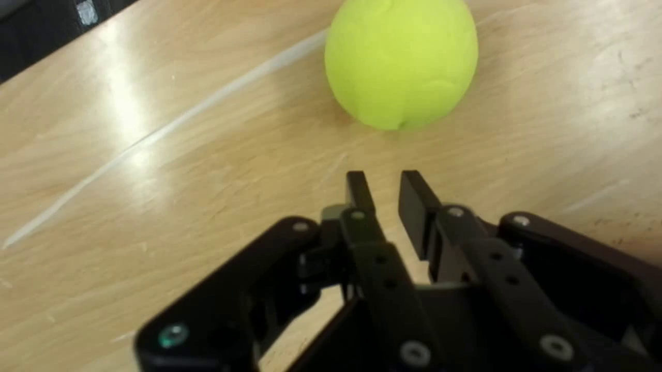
How far from the camera would you say the spot at pixel (512, 47) is? Round it. Answer: About 0.18 metres
i need the depth for the spot at pixel (461, 325)
Round it. Answer: About 0.08 metres
Checking: how far is the spot at pixel (525, 157) from my camera right now? Round it. Answer: About 0.19 metres
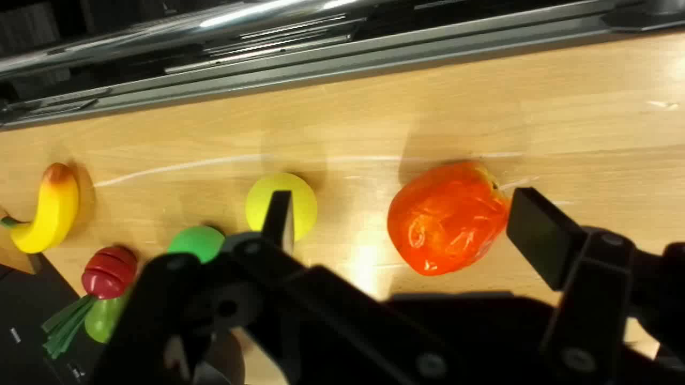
How far from the camera would you say the spot at pixel (18, 208) is? Round it. Answer: About 0.48 metres
i need the depth for the spot at pixel (98, 106)
Round it. Answer: About 0.38 metres
Checking: how far is the spot at pixel (336, 329) from my camera right now? Round it. Answer: About 0.08 metres
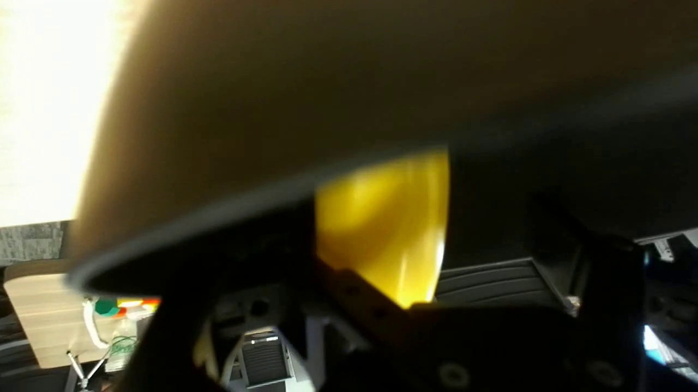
How far from the camera would you say the spot at pixel (142, 47) is? Round it. Answer: About 0.10 metres
i need the depth for the spot at pixel (20, 273)
Round it. Answer: About 0.68 metres
Checking: how far is the spot at pixel (112, 19) from my camera right now? Round it. Answer: About 0.10 metres
